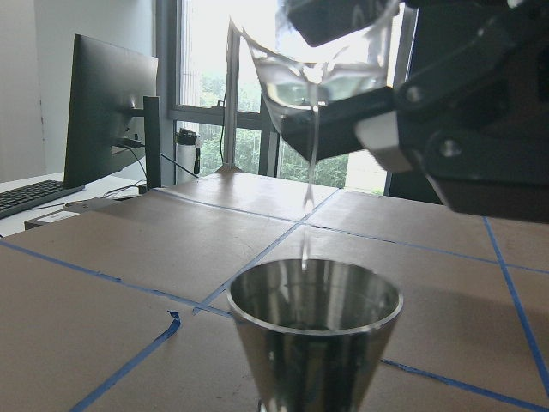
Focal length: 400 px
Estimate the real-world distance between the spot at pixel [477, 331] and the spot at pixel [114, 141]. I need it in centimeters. 90.1 cm.
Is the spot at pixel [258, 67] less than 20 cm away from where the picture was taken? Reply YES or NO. YES.
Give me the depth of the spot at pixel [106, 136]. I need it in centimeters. 97.3 cm.
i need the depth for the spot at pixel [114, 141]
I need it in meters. 1.017 m.
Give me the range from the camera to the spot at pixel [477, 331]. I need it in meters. 0.512 m.
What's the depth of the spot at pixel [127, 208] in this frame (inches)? 34.7 in.
